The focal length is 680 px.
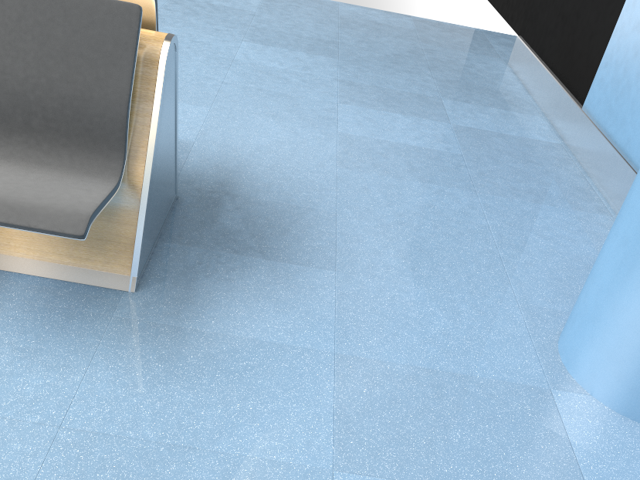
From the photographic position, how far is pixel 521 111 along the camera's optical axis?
16.2ft

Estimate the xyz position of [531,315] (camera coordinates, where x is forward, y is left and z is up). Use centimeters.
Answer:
(268, -82, -29)

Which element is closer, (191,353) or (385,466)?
(385,466)

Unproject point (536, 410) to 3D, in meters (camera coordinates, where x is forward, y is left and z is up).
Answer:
(2.21, -0.69, -0.55)

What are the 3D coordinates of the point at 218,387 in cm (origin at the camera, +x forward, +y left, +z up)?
(202, 30, -44)

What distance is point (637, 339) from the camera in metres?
2.16

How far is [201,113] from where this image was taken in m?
3.82

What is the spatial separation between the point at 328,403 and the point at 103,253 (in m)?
0.92

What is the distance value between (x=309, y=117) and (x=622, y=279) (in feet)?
7.55

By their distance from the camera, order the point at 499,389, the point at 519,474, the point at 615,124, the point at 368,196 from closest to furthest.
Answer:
the point at 519,474 < the point at 499,389 < the point at 368,196 < the point at 615,124

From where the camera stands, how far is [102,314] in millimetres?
2206

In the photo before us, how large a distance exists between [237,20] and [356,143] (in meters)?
2.38

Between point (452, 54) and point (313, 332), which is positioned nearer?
point (313, 332)

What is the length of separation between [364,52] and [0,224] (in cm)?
413

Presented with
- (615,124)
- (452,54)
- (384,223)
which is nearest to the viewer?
(384,223)

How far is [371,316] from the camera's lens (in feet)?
8.12

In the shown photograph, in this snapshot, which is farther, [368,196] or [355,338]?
[368,196]

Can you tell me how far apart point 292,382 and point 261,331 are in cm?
25

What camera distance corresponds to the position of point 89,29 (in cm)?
211

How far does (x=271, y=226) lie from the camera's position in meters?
2.89

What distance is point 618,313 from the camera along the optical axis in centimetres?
220

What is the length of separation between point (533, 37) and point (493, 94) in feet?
6.16

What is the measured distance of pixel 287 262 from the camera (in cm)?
268
